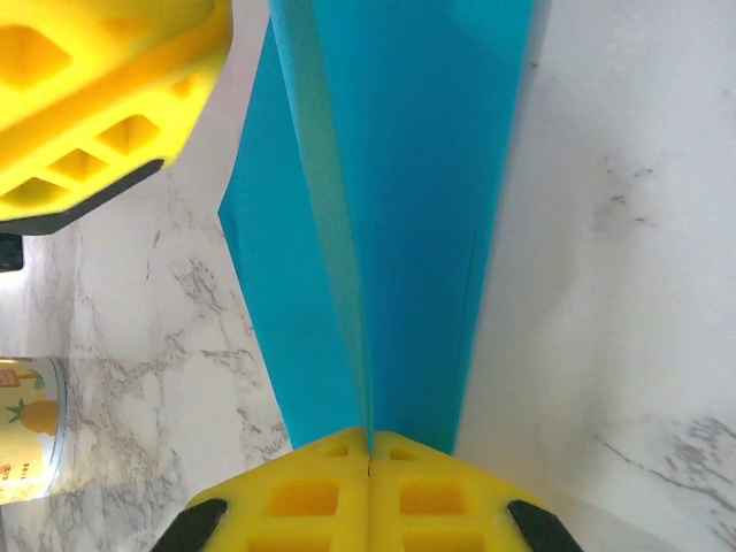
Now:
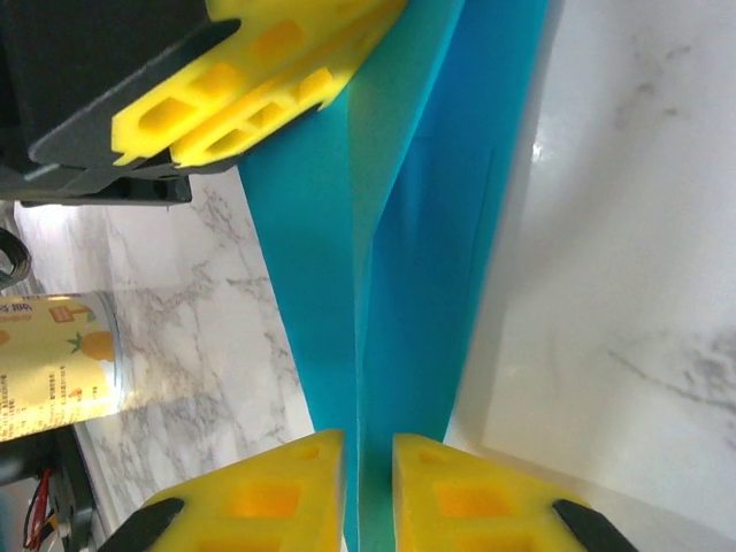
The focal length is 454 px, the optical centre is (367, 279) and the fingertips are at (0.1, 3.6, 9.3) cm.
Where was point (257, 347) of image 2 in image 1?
[226, 423]
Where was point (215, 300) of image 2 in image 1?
[186, 372]
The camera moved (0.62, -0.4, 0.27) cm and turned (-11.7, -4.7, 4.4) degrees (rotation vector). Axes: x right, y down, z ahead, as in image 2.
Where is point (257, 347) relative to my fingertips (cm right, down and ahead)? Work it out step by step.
In image 1: (226, 423)
Lens distortion: small
With the camera's turn undone = (226, 423) rotated by (11.7, 4.7, -4.4) degrees = (278, 332)
Disparity in x = 278 - 257 = 21 px
Pixels from centre = 278 - 367 = -89 px
Depth = (focal length · move right - pixels from centre · move ahead) / disparity = (454 · 0.62 - (-89) · 0.27) / 21 = (281.48 - (-24.03)) / 21 = 305.51 / 21 = 14.5 cm
Right of the camera = (x - centre x) · depth / focal length = (257 - 367) · 14.5 / 454 = -3.5 cm
Down from the camera = (y - centre y) · depth / focal length = (347 - 279) · 14.5 / 454 = 2.2 cm
From the fingertips = (right, down, depth) - fingertips = (-3.5, 2.2, 14.5) - (0.1, 3.6, 9.3) = (-3.6, -1.4, 5.2) cm
Would closing now pinch that exact spot? no
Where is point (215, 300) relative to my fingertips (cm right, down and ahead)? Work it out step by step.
In image 1: (186, 372)
Lens distortion: small
With the camera's turn undone = (186, 372) rotated by (11.7, 4.7, -4.4) degrees = (235, 288)
Disparity in x = 235 - 215 = 20 px
Pixels from centre = 235 - 367 = -132 px
Depth = (focal length · move right - pixels from centre · move ahead) / disparity = (454 · 0.62 - (-132) · 0.27) / 20 = (281.48 - (-35.64)) / 20 = 317.12 / 20 = 15.9 cm
Right of the camera = (x - centre x) · depth / focal length = (215 - 367) · 15.9 / 454 = -5.3 cm
Down from the camera = (y - centre y) · depth / focal length = (300 - 279) · 15.9 / 454 = 0.7 cm
From the fingertips = (right, down, depth) - fingertips = (-5.3, 0.7, 15.9) - (0.1, 3.6, 9.3) = (-5.4, -2.9, 6.6) cm
Would closing now pinch that exact spot? no
